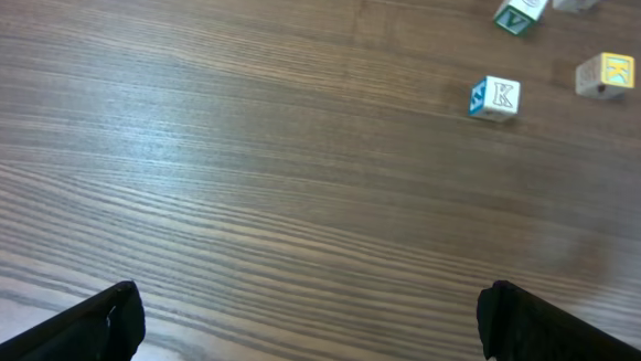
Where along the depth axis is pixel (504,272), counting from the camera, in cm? 32.1 cm.
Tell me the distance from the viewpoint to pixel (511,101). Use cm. 30.9 cm.
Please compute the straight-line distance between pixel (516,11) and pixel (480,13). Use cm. 3.6 cm.
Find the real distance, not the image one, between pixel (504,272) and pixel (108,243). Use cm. 34.8 cm.
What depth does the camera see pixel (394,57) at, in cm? 34.0 cm.
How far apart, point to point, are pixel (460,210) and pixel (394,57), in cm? 15.5 cm.
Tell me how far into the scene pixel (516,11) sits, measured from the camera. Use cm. 32.3 cm.
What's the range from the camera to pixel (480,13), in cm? 35.0 cm.
